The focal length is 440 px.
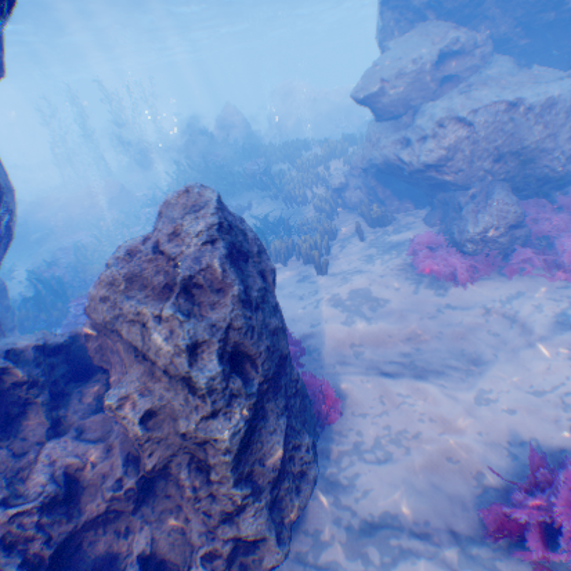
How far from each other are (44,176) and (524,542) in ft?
156

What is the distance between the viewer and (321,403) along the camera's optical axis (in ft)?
22.0

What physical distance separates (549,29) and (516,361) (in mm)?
9669

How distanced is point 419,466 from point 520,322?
3794mm

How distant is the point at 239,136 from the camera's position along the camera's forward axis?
1087 inches

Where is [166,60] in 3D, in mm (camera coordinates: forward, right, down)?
(59810, -16751, -32020)

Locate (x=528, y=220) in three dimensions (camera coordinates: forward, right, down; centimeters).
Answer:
(1046, 598, -163)

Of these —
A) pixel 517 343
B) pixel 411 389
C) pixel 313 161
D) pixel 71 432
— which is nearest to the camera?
pixel 71 432

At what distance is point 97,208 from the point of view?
78.5 feet

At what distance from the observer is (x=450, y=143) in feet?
33.3

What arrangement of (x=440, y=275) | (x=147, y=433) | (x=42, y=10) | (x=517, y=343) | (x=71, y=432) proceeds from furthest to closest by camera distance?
(x=42, y=10) > (x=440, y=275) > (x=517, y=343) > (x=71, y=432) > (x=147, y=433)

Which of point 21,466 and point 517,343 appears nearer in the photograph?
point 21,466

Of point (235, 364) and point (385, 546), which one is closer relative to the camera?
point (235, 364)

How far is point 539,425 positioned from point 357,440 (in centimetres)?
259

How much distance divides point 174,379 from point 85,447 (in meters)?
1.50

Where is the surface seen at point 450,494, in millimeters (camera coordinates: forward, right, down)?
(5833, 2081, 2570)

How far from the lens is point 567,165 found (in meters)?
10.4

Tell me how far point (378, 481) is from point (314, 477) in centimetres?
126

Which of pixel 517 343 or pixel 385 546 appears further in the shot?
pixel 517 343

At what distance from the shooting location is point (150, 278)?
4.63 m

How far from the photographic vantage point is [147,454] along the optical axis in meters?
4.57

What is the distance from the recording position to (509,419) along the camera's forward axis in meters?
6.62

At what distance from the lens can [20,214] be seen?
892 inches
